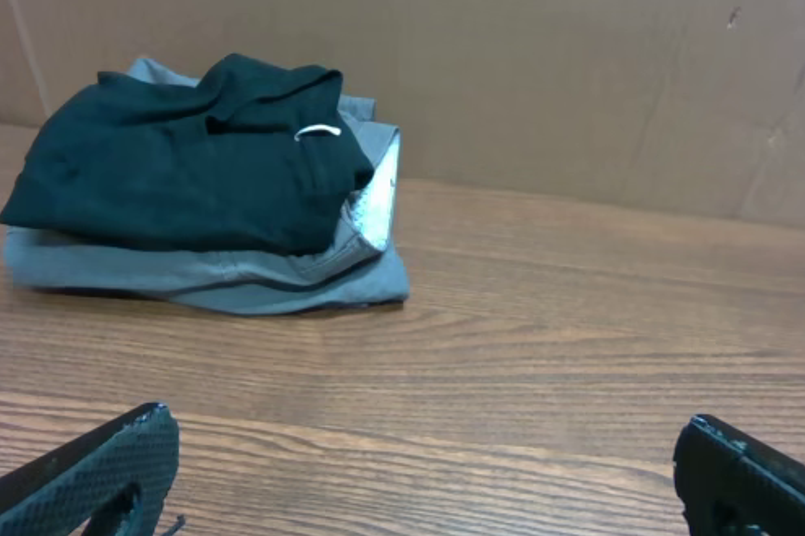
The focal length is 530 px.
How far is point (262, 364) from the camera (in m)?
0.333
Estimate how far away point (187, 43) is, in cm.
54.1
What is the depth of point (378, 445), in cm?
29.2
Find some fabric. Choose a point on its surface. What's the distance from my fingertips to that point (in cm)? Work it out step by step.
Where the fingertips would meet: pixel (425, 434), depth ≈ 9.5 cm
Fabric: pixel (171, 166), depth ≈ 35.6 cm
Forward = object depth - fingertip depth = 35.6 - 9.5 = 26.1 cm
Right of the fingertips ≈ -17.5 cm
Down from the fingertips ≈ -8.9 cm
Distance = sqrt(forward^2 + right^2 + down^2) = sqrt(26.1^2 + (-17.5)^2 + (-8.9)^2) = 32.7 cm
